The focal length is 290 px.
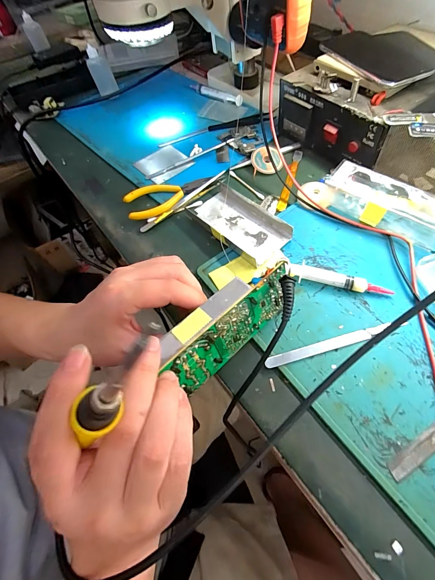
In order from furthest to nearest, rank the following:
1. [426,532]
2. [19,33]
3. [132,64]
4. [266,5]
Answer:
[19,33], [132,64], [266,5], [426,532]

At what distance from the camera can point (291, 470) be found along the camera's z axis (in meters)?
0.230

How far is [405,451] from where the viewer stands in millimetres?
217

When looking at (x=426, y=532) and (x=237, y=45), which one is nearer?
(x=426, y=532)

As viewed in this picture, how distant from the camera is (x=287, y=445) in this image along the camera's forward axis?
0.237m

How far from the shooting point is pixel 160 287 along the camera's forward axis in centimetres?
23.9

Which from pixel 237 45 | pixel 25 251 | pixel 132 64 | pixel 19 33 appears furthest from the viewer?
pixel 25 251

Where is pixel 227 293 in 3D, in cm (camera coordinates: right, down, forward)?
(1.1, 0.0, 24.0)

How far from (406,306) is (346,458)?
0.143 metres

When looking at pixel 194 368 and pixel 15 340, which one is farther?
pixel 15 340

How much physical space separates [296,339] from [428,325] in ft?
0.403

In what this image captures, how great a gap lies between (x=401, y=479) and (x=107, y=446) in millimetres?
195

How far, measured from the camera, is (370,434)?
0.226 m

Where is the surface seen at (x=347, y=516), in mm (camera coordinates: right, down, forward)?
(90, 148, 209)

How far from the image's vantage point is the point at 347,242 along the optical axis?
308 mm

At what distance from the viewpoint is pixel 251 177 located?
384mm

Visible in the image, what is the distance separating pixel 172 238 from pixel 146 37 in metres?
0.248

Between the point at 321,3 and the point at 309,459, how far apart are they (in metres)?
0.550

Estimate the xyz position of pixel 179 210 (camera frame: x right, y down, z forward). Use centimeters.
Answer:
(-4.5, -10.6, 36.8)

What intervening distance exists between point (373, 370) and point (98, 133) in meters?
0.517

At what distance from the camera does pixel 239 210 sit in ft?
1.159

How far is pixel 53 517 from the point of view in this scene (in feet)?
0.604

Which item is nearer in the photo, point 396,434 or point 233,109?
point 396,434
